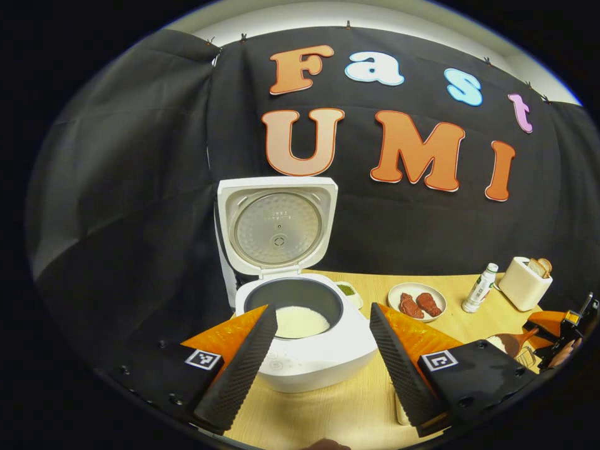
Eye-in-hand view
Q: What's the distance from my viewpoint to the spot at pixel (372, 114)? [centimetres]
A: 56.9cm
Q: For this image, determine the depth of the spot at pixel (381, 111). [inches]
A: 21.5in
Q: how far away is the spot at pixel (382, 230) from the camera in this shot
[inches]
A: 27.8in
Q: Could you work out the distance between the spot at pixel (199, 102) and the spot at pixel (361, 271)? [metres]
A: 1.138m
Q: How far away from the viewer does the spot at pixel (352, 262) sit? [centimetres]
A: 79.3cm
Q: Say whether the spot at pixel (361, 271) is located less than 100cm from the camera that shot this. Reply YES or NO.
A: YES
